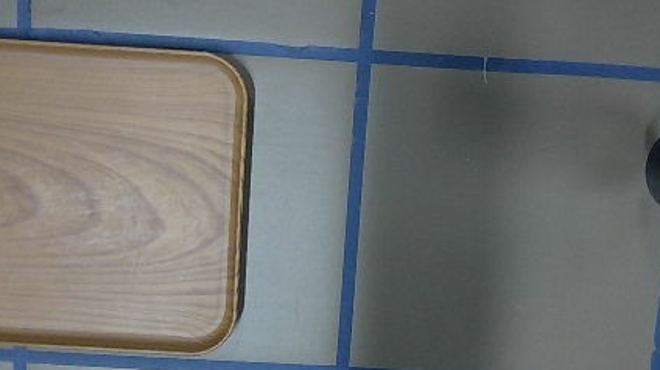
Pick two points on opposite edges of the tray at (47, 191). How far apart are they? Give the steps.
Real size ≈ 22.2 cm
Opposite edges: (33, 344), (49, 44)
Size in the image = √((49 - 33)² + (344 - 44)²) = 300 px
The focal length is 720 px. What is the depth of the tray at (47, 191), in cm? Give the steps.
Distance from the camera = focal length · real size / size in the image = 720 · 22.2 / 300 = 53.3 cm
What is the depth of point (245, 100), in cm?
51.2
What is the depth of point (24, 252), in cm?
52.7
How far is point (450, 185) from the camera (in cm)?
53.1
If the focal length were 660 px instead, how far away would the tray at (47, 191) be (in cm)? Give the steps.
Distance from the camera = focal length · real size / size in the image = 660 · 22.2 / 300 = 48.8 cm
